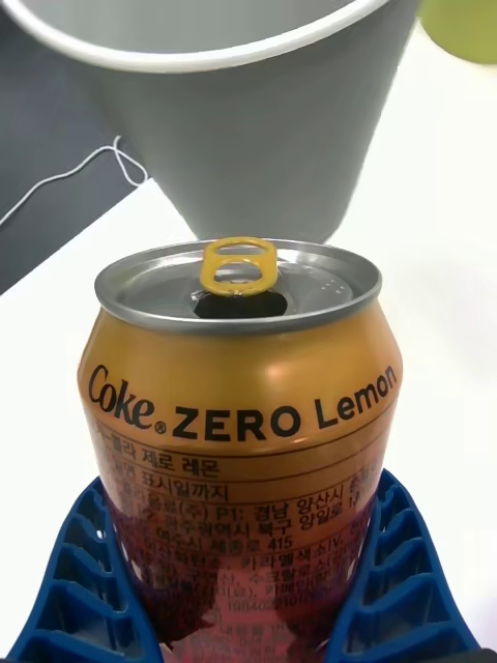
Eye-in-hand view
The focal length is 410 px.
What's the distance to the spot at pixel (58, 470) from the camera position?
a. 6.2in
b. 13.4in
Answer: b
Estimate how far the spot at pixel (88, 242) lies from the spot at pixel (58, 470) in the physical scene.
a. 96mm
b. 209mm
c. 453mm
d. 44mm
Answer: b
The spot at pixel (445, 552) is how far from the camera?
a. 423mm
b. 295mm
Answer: b
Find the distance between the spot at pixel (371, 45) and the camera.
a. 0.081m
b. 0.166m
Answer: b
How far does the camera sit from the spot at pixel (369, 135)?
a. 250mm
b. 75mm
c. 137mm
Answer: a
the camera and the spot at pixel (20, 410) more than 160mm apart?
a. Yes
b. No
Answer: a
